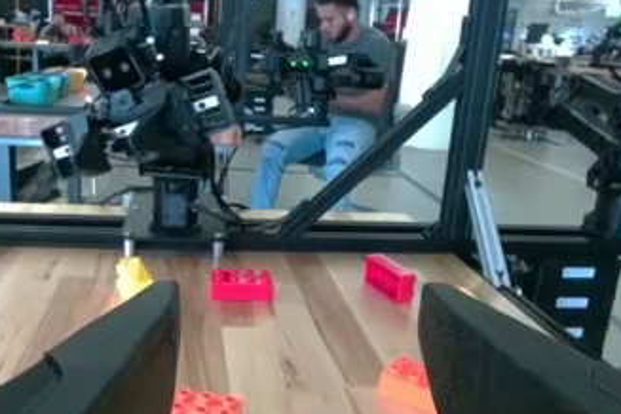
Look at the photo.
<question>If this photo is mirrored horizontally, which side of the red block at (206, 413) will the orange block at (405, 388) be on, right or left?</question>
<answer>left</answer>
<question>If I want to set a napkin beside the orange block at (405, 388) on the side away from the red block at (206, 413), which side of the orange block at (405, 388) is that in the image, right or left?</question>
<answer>right</answer>
